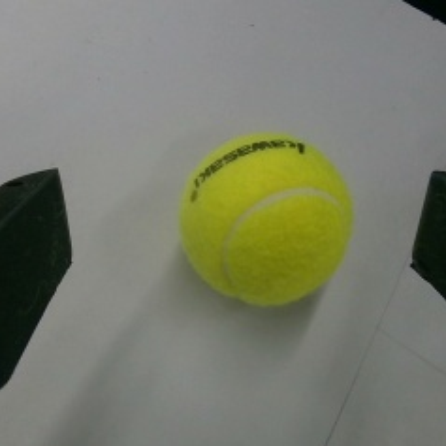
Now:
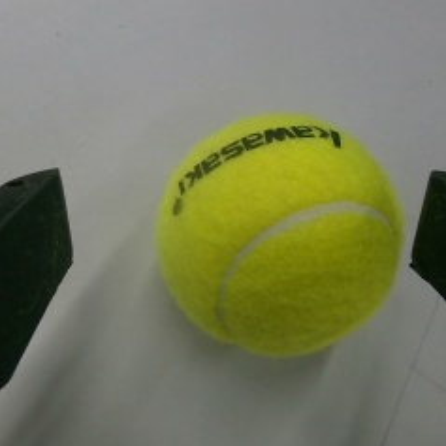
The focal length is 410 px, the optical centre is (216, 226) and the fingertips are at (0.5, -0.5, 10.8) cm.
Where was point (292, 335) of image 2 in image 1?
[274, 280]
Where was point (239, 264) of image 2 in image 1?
[236, 229]
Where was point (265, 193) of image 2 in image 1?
[251, 182]
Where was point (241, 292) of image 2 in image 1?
[237, 249]
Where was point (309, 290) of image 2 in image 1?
[282, 245]
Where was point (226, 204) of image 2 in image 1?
[227, 191]
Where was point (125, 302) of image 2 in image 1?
[153, 274]
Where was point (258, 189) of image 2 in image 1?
[247, 180]
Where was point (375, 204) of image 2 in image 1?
[327, 189]
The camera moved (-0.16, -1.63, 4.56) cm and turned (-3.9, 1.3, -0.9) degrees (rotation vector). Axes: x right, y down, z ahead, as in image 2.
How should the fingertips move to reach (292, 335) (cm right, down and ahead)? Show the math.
Same point in image 1: (274, 280)
Lens distortion: small
Without the rotation = (274, 280) rotated by (3.9, -1.3, 0.9) degrees = (264, 253)
Disparity in y = 253 − 335 = -82 px
Pixels from centre = 253 − 226 = 27 px
Depth = (focal length × move down − pixels from centre × move ahead) ÷ disparity = (410 × (-1.63) − 27 × 4.56) ÷ (-82) = (-668.3 − 123.12) ÷ (-82) = -791.42 ÷ (-82) = 9.7 cm
Right of the camera = (x − centre x) × depth ÷ focal length = (292 − 216) × 9.7 ÷ 410 = 1.8 cm
Down from the camera = (y − centre y) × depth ÷ focal length = (335 − 226) × 9.7 ÷ 410 = 2.6 cm
From the fingertips = (right, down, depth) − fingertips = (1.8, 2.6, 9.7) − (0.5, -0.5, 10.8) = (1.3, 3.1, -1.1) cm
Between the fingers? no
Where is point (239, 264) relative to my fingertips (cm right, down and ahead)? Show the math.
Same point in image 1: (236, 229)
Lens distortion: small
Without the rotation = (236, 229) rotated by (3.9, -1.3, 0.9) degrees = (227, 201)
Disparity in y = 201 − 264 = -63 px
Pixels from centre = 201 − 226 = -25 px
Depth = (focal length × move down − pixels from centre × move ahead) ÷ disparity = (410 × (-1.63) − (-25) × 4.56) ÷ (-63) = (-668.3 − (-114)) ÷ (-63) = -554.3 ÷ (-63) = 8.8 cm
Right of the camera = (x − centre x) × depth ÷ focal length = (239 − 216) × 8.8 ÷ 410 = 0.5 cm
Down from the camera = (y − centre y) × depth ÷ focal length = (264 − 226) × 8.8 ÷ 410 = 0.8 cm
From the fingertips = (right, down, depth) − fingertips = (0.5, 0.8, 8.8) − (0.5, -0.5, 10.8) = (0.0, 1.3, -2.0) cm
Between the fingers? yes
